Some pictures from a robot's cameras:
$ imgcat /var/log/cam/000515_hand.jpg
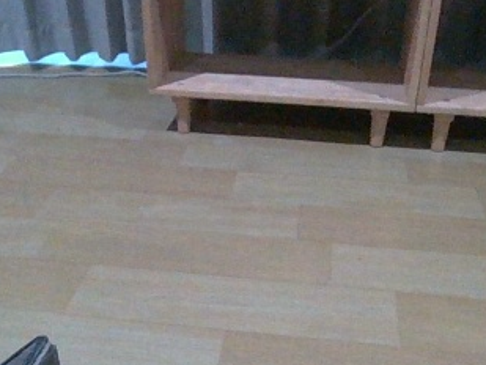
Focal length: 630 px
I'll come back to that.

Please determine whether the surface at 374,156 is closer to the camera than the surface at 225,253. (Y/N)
N.

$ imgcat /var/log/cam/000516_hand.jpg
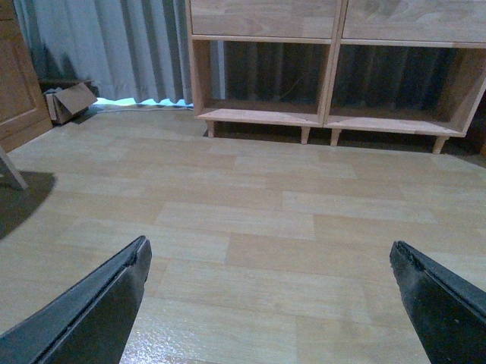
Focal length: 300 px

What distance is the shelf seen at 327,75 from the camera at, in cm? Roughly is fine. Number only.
131

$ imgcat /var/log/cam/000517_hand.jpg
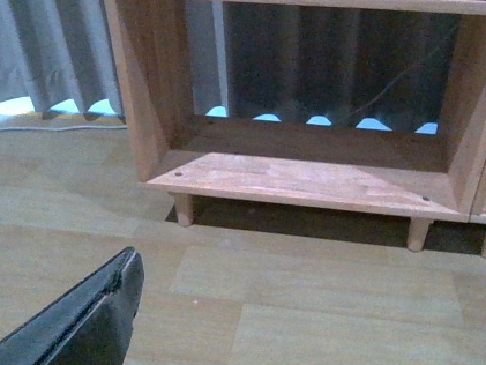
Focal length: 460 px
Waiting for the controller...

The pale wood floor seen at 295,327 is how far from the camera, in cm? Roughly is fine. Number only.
72

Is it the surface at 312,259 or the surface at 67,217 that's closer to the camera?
surface at 312,259

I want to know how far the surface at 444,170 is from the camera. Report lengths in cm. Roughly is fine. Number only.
87

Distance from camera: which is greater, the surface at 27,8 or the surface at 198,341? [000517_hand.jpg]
surface at 27,8

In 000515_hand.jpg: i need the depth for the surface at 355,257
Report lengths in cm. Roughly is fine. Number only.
104

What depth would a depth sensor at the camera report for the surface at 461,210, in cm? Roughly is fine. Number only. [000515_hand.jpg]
118

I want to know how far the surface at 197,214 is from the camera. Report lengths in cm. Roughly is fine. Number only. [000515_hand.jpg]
116

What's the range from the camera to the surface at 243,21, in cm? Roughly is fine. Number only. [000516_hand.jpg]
123

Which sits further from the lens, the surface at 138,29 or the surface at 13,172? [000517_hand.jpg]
surface at 13,172

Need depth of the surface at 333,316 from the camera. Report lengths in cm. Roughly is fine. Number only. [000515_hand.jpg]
90

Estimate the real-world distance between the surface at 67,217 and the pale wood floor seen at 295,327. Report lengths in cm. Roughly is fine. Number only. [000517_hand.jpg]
53

